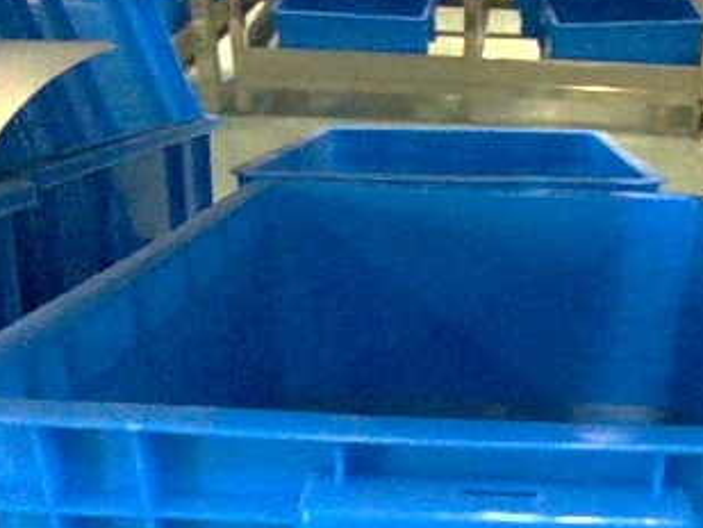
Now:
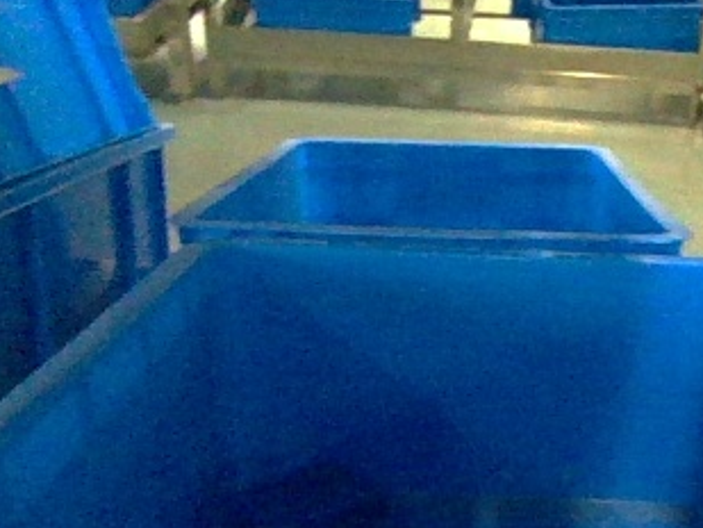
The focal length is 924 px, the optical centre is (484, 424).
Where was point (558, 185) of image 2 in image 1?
[561, 164]
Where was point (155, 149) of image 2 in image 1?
[204, 134]
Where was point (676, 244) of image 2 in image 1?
[654, 185]
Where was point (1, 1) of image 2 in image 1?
[82, 0]
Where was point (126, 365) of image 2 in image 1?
[212, 253]
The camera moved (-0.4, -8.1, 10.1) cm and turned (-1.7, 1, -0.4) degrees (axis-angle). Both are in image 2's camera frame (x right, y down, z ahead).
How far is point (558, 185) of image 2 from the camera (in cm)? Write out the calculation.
Match in image 1: (561, 164)
Lens distortion: small
Without the rotation = (561, 164) rotated by (1.7, -1, 0.4) degrees = (547, 135)
Shift in y = 135 - 185 = -50 px
Pixels from centre = 135 - 424 = -289 px
Depth = (focal length * move down - pixels from centre * move ahead) / shift = (924 * (-8.1) - (-289) * 10.1) / (-50) = (-7484.4 - (-2918.9)) / (-50) = -4565.5 / (-50) = 91.3 cm
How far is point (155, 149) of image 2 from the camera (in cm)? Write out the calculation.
Match in image 1: (204, 134)
Lens distortion: small
Without the rotation = (204, 134) rotated by (1.7, -1, 0.4) degrees = (186, 100)
Shift in y = 100 - 149 = -49 px
Pixels from centre = 100 - 424 = -324 px
Depth = (focal length * move down - pixels from centre * move ahead) / shift = (924 * (-8.1) - (-324) * 10.1) / (-49) = (-7484.4 - (-3272.4)) / (-49) = -4212 / (-49) = 86.0 cm
